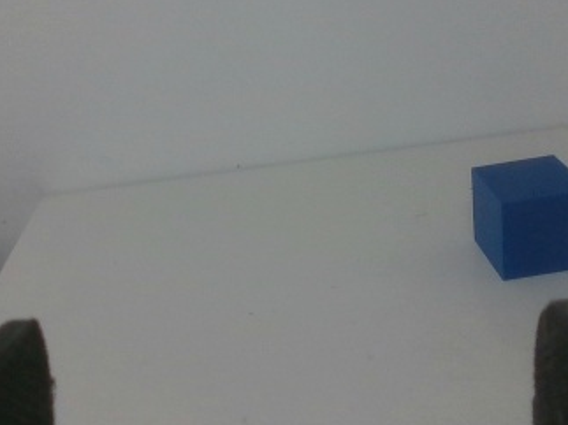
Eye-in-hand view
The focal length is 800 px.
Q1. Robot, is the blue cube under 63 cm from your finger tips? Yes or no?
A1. Yes.

